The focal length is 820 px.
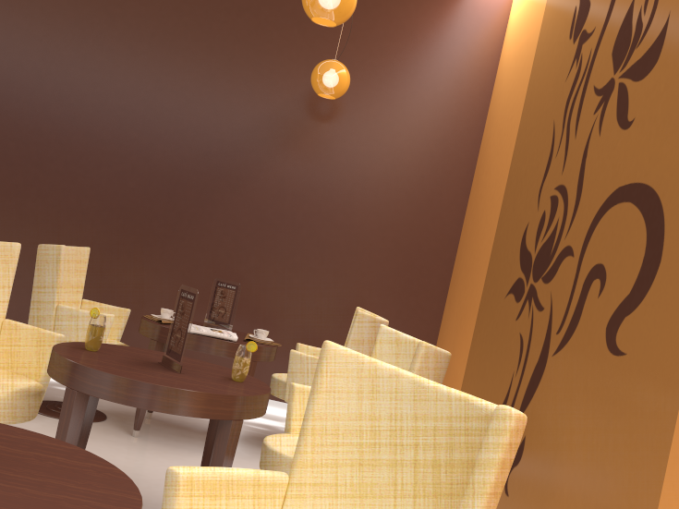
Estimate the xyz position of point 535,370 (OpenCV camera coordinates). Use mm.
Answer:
(853, 507, 3557)

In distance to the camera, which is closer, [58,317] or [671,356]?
[671,356]

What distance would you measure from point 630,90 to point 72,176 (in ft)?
15.2

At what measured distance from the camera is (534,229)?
13.7 feet

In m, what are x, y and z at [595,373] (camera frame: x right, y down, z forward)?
(0.88, 0.41, 2.79)

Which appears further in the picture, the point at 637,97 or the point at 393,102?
the point at 393,102

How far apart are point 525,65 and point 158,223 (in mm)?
3085

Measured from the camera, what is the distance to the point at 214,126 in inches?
262

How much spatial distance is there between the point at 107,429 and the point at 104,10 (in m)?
3.39

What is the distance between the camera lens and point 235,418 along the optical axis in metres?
3.03

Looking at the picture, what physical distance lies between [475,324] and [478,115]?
7.42 ft

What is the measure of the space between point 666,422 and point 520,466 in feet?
4.49

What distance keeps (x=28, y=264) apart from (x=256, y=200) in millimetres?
1837

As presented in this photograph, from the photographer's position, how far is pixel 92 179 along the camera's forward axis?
6.49m

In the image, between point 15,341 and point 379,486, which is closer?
point 379,486

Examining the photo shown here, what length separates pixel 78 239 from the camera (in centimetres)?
648

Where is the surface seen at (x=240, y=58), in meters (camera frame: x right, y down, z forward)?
(-0.80, -1.59, 6.68)

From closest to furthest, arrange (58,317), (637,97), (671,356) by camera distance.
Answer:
(671,356) → (637,97) → (58,317)

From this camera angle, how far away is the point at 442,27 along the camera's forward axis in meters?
6.79

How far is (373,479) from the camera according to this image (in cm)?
198

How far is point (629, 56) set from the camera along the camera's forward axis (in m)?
3.22

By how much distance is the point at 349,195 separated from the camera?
22.1 ft

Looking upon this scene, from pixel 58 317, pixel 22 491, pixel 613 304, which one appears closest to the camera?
pixel 22 491
